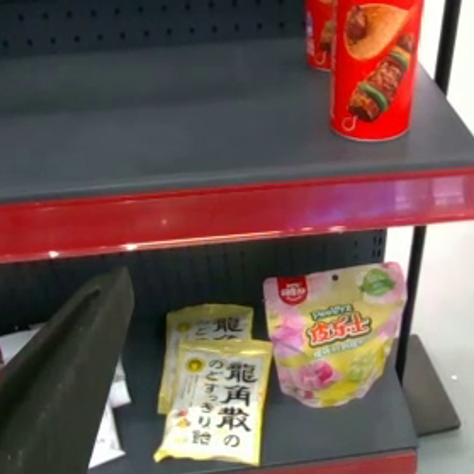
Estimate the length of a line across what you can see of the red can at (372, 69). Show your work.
True size ≈ 6.4 cm
Opposite edges: (329, 67), (414, 71)
Size in pixels = √((414 - 329)² + (71 - 67)²) = 85 px
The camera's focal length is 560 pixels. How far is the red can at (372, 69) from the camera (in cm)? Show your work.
Depth = focal length · true size / size in pixels = 560 · 6.4 / 85 = 42.2 cm
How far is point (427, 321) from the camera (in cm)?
164.0
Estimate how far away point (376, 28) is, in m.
0.39
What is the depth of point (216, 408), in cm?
75.5
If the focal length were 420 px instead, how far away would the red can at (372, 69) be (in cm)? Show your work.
Depth = focal length · true size / size in pixels = 420 · 6.4 / 85 = 31.6 cm
